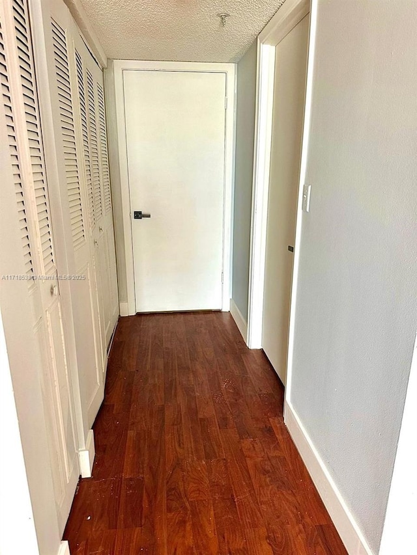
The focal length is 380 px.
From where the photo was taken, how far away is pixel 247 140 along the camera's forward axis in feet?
9.02

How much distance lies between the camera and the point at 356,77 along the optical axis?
122cm

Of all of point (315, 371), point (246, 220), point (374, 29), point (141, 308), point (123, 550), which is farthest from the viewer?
point (141, 308)

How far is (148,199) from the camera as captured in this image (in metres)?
3.20

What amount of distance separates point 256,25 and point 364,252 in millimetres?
1702

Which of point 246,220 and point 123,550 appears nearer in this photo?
point 123,550

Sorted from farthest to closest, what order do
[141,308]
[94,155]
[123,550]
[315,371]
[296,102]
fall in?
[141,308] → [94,155] → [296,102] → [315,371] → [123,550]

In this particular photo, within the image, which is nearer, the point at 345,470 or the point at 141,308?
the point at 345,470

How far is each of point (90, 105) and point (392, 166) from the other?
1.90 metres

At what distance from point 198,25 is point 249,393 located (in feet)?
7.10

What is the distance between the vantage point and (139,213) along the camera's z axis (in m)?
3.22

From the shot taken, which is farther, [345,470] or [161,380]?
[161,380]

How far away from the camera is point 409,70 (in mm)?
965

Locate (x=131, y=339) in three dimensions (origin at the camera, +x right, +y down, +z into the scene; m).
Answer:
(-0.60, 0.49, 2.96)

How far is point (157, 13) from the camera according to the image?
198cm

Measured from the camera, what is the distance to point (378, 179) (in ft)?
3.63

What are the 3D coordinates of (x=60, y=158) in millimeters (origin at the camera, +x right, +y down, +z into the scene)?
(-549, -444, 1396)

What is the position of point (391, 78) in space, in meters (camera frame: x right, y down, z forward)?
(0.51, -0.55, 1.04)

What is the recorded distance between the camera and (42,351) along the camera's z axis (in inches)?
46.7

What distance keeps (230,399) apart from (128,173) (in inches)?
78.4

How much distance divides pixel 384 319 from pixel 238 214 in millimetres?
2126

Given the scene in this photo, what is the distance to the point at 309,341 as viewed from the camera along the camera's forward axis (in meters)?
1.67

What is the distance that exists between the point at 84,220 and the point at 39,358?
0.92m
